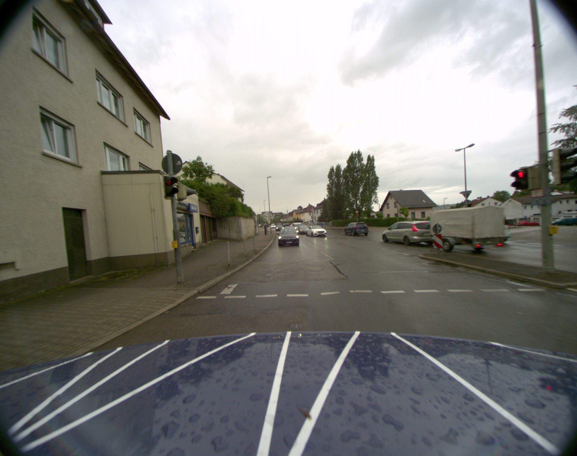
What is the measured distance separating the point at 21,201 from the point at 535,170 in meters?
12.9

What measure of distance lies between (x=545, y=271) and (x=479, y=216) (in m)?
4.21

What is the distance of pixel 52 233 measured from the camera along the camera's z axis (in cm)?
579

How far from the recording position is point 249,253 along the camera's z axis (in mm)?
12365

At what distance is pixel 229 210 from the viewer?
73.4 ft

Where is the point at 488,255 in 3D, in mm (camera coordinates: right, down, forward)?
(8897, 1143, 9079)

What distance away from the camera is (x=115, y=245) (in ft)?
25.9

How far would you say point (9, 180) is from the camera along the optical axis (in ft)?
15.9

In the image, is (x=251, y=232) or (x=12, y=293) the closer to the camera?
(x=12, y=293)

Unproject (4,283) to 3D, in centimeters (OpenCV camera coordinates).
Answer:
(-643, 121, 457)

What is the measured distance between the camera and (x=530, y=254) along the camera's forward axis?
8.75m

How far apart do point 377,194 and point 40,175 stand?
4514cm

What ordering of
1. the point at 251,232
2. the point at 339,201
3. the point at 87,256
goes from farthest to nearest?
the point at 339,201 > the point at 251,232 > the point at 87,256

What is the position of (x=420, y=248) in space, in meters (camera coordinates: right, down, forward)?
(7.70, 1.06, 11.96)

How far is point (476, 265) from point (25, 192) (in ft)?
43.5

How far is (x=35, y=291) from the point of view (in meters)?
5.23

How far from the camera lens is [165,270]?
817 cm

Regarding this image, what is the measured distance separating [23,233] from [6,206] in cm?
70

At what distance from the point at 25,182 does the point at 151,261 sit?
13.2 feet

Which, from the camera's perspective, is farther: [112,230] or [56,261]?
[112,230]

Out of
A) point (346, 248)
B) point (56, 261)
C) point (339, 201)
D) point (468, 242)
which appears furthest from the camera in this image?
point (339, 201)

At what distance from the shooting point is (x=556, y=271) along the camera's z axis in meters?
6.07

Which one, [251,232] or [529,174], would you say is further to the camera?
[251,232]
